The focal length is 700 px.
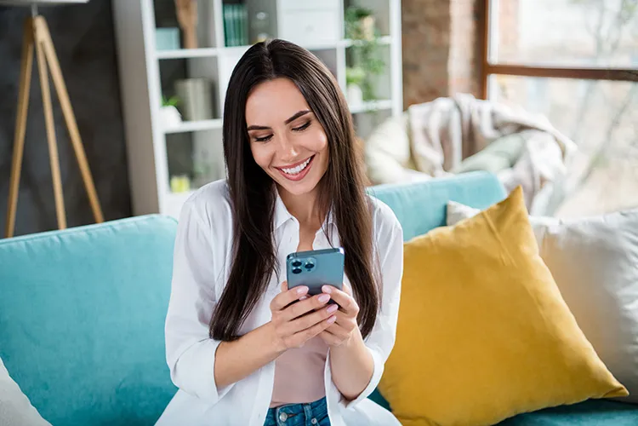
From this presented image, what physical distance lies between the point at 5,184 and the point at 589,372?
307 cm

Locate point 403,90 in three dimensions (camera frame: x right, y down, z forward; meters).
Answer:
(0.58, -0.84, 4.77)

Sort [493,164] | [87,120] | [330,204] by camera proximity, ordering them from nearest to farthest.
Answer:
[330,204] < [493,164] < [87,120]

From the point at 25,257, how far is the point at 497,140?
8.79 ft

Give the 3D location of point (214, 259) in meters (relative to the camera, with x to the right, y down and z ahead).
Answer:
(-0.19, 0.08, 1.24)

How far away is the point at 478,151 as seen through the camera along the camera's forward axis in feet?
12.2

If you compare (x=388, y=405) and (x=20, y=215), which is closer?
(x=388, y=405)

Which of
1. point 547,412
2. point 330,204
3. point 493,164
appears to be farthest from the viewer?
point 493,164

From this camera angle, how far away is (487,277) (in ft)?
5.20

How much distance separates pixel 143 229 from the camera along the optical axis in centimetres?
155

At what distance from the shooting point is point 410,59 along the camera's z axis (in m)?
4.67

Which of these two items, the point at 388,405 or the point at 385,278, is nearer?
the point at 385,278

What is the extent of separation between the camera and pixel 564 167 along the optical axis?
3305mm

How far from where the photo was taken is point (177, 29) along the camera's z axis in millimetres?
3656

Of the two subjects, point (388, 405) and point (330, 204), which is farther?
point (388, 405)

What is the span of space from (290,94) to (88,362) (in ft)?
2.24

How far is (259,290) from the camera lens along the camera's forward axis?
1.25 m

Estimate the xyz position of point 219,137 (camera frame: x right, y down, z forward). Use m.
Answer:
(-0.55, -0.41, 3.83)

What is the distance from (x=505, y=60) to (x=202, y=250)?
144 inches

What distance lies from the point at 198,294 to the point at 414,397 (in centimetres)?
58

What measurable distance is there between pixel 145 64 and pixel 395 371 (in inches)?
95.3

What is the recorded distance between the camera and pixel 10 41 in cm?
355

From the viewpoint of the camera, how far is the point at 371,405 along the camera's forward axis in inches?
54.7
